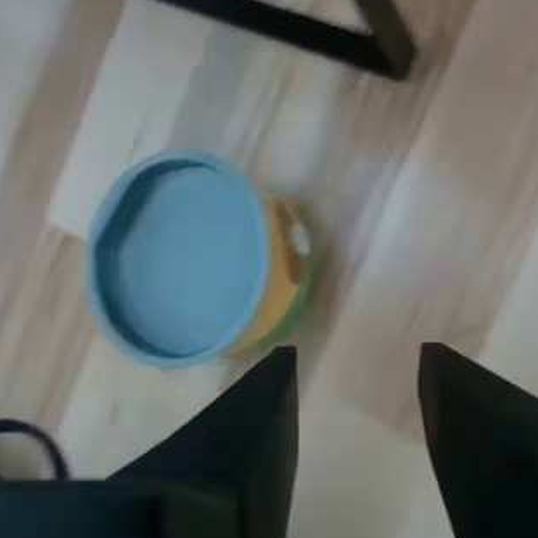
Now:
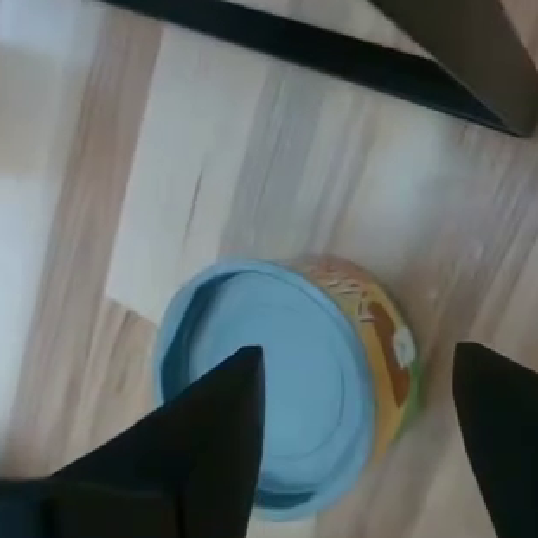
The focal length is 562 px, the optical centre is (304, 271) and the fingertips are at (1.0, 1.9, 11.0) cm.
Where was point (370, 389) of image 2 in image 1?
[267, 251]
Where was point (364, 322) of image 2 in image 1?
[271, 209]
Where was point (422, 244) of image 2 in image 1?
[320, 167]
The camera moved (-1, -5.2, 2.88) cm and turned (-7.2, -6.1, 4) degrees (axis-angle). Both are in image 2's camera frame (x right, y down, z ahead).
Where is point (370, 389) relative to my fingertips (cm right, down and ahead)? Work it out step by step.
In image 1: (267, 251)
Lens distortion: small
Without the rotation = (267, 251) rotated by (7.2, 6.1, -4) degrees = (323, 180)
Disparity in y = 180 − 389 = -209 px
Pixels from centre = 180 − 271 = -91 px
Depth = (focal length × move down − pixels from centre × move ahead) ÷ disparity = (562 × (-5.2) − (-91) × 2.88) ÷ (-209) = (-2922.4 − (-262.08)) ÷ (-209) = -2660.32 ÷ (-209) = 12.7 cm
Right of the camera = (x − centre x) × depth ÷ focal length = (370 − 304) × 12.7 ÷ 562 = 1.5 cm
Down from the camera = (y − centre y) × depth ÷ focal length = (389 − 271) × 12.7 ÷ 562 = 2.7 cm
From the fingertips = (right, down, depth) − fingertips = (1.5, 2.7, 12.7) − (1.0, 1.9, 11.0) = (0.5, 0.8, 1.7) cm
Between the fingers? maybe
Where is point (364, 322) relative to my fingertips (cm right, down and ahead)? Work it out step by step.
In image 1: (271, 209)
Lens distortion: small
Without the rotation = (271, 209) rotated by (7.2, 6.1, -4) degrees = (324, 137)
Disparity in y = 137 − 322 = -185 px
Pixels from centre = 137 − 271 = -134 px
Depth = (focal length × move down − pixels from centre × move ahead) ÷ disparity = (562 × (-5.2) − (-134) × 2.88) ÷ (-185) = (-2922.4 − (-385.92)) ÷ (-185) = -2536.48 ÷ (-185) = 13.7 cm
Right of the camera = (x − centre x) × depth ÷ focal length = (364 − 304) × 13.7 ÷ 562 = 1.5 cm
Down from the camera = (y − centre y) × depth ÷ focal length = (322 − 271) × 13.7 ÷ 562 = 1.2 cm
From the fingertips = (right, down, depth) − fingertips = (1.5, 1.2, 13.7) − (1.0, 1.9, 11.0) = (0.5, -0.7, 2.7) cm
Between the fingers? no
